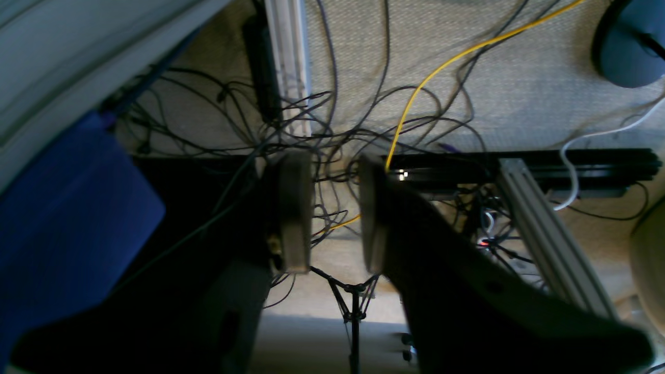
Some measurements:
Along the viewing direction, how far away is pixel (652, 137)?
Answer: 28.0 inches
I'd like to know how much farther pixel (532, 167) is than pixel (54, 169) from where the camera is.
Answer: 24.9 inches
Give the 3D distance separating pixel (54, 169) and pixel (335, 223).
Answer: 35.5 inches
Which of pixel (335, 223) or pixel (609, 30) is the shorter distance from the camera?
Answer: pixel (609, 30)
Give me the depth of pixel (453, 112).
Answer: 27.4 inches
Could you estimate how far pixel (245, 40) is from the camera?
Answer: 22.8 inches
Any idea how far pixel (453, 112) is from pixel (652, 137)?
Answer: 20.7 inches
